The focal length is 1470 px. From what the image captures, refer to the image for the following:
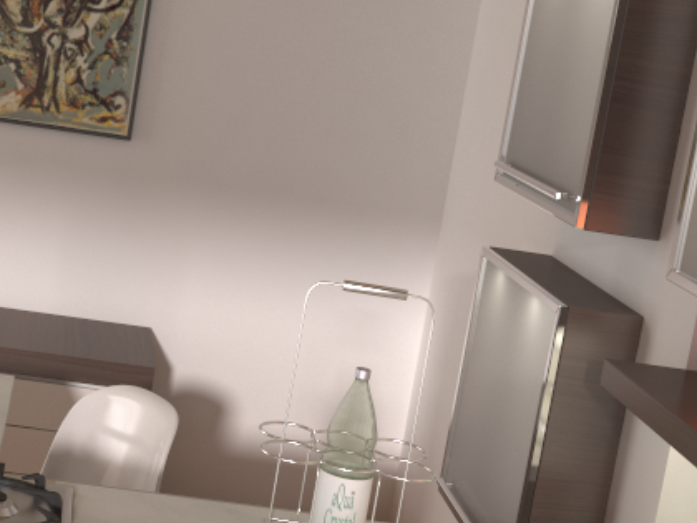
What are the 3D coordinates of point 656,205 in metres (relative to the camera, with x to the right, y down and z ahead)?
(0.58, -0.11, 2.90)

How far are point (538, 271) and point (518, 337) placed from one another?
179 millimetres

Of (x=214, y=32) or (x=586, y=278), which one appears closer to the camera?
(x=586, y=278)

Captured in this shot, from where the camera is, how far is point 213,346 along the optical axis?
5.10 metres

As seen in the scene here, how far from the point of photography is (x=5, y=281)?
16.2ft

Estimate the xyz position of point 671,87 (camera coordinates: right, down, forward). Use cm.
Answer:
(61, -33, 286)

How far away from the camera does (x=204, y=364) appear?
511cm

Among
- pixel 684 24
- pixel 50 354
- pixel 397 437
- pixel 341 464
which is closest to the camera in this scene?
pixel 341 464

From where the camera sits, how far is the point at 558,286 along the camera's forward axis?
10.2 ft

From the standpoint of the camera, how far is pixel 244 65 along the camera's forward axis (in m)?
4.92

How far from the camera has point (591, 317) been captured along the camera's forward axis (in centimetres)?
293

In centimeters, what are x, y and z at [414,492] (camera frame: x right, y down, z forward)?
(21, 77, 505)

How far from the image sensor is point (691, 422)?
2.36 meters

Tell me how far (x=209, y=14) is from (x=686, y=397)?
9.07ft

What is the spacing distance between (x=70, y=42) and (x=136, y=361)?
1.10m

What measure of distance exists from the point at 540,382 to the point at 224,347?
227cm

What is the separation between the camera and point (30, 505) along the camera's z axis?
2.43 m

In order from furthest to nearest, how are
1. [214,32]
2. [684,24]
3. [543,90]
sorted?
[214,32]
[543,90]
[684,24]

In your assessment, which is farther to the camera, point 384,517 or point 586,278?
point 384,517

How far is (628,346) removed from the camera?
9.69ft

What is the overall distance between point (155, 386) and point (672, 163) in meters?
2.63

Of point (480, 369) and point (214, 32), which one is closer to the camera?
point (480, 369)

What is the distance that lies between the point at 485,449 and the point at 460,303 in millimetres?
1522
